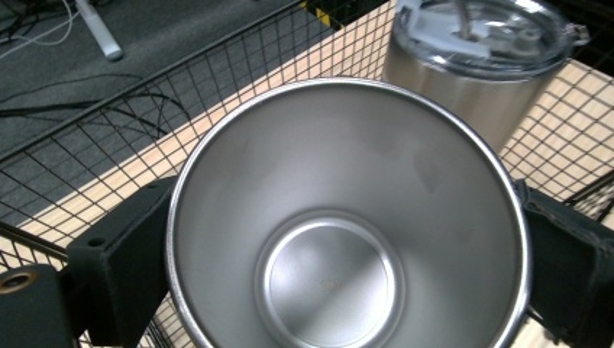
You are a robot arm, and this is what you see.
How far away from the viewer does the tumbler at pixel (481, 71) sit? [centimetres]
approximately 14.1 centimetres
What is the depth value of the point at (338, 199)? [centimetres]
approximately 11.6 centimetres
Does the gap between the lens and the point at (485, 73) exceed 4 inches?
yep
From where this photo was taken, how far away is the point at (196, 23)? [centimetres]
approximately 150.3 centimetres
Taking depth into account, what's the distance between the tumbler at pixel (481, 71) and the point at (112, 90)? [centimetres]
approximately 146.7 centimetres
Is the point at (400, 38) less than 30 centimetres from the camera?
yep
